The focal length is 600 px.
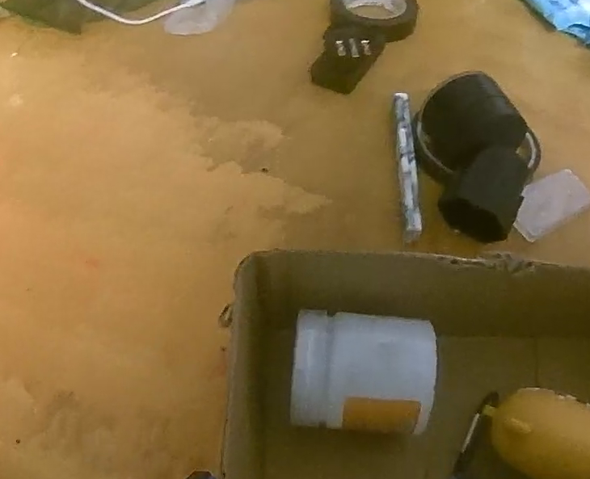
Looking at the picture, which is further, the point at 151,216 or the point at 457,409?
the point at 151,216

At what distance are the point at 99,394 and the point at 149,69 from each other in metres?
0.261

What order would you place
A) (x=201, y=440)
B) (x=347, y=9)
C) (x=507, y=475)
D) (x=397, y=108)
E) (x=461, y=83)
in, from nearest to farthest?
(x=507, y=475)
(x=201, y=440)
(x=461, y=83)
(x=397, y=108)
(x=347, y=9)

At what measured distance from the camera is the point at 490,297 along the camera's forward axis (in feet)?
0.906

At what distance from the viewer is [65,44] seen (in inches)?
18.73

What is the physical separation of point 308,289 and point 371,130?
0.559ft

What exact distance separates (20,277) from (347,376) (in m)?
0.216

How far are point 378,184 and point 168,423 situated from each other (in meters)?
0.194

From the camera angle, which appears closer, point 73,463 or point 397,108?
point 73,463

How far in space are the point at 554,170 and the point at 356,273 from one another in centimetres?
20.8

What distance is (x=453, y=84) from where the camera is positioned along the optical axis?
35.4cm

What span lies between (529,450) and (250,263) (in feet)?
0.477

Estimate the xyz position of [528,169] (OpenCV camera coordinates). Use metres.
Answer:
(0.137, -0.045, 0.338)

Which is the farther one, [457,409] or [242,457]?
[457,409]

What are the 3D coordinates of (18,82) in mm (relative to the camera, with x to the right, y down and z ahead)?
(-226, -137, 449)

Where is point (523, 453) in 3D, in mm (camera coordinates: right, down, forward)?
(99, 91, 236)

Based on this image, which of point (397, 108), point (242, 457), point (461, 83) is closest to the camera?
point (242, 457)

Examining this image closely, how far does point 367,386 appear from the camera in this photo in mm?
244

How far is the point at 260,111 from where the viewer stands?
41.6 centimetres

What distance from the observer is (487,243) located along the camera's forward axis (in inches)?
13.68

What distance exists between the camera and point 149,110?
42.0 centimetres

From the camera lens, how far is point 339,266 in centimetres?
26.2

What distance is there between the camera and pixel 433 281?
10.54 inches
